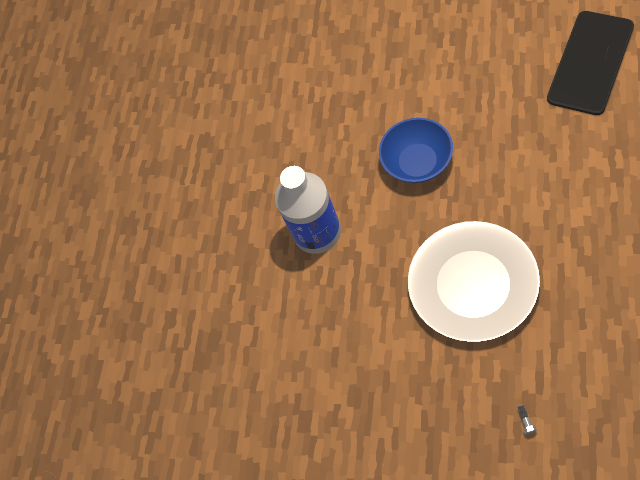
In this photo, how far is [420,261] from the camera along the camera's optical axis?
1.07 meters

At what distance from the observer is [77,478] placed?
1.05 m

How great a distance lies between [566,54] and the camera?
45.85 inches

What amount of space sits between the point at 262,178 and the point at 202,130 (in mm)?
127

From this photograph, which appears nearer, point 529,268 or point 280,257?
point 529,268

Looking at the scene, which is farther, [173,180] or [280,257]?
[173,180]

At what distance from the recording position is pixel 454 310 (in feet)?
3.43

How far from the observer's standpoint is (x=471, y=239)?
1.07 metres

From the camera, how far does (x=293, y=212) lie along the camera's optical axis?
1.03 m

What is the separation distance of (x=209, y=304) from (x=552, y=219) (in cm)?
44.7

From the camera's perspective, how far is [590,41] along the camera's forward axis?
116.6 cm

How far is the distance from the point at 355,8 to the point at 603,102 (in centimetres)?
38.8

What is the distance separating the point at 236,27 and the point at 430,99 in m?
0.33

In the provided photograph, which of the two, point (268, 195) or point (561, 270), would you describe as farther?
point (268, 195)

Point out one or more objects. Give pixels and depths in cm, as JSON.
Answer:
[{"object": "bowl", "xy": [416, 150], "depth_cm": 115.1}, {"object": "bolt", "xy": [526, 421], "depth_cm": 96.8}]

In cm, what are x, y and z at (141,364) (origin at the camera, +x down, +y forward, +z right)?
(15.8, 110.0, -22.7)

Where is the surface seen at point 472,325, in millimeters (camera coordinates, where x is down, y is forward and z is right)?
(102, 1028, 181)

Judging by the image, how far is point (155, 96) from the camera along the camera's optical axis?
1280 millimetres
